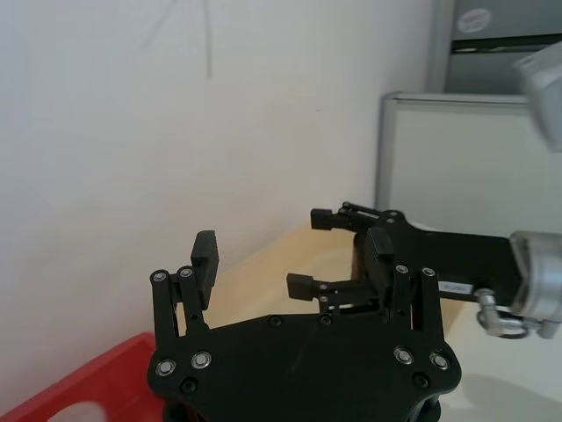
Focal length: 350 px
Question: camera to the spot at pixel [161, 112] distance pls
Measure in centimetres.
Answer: ~37.7 cm

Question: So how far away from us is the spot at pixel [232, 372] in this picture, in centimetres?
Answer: ~9.9 cm

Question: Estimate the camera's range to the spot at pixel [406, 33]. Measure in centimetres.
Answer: ~82.3 cm

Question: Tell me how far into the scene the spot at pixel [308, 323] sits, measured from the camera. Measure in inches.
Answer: ~4.5 in

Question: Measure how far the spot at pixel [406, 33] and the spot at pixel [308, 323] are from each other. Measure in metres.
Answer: ~0.896 m

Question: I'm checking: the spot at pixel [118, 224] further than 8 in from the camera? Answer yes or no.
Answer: Yes

